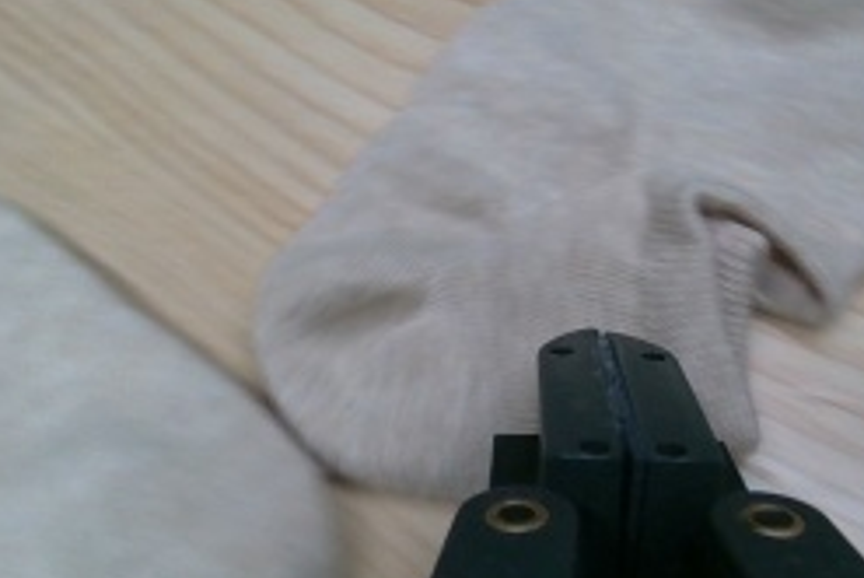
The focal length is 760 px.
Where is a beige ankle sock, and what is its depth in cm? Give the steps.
Pixel: (638, 169)
Opposite edges: (456, 46), (810, 322)
Span in the image = √((810 - 456)² + (322 - 46)²) = 449 px
Real span ≈ 8.5 cm
Depth = focal length · real span / span in the image = 760 · 8.5 / 449 = 14.4 cm
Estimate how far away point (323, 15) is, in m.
0.15
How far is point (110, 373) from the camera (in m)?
0.12
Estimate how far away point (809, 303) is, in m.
0.13
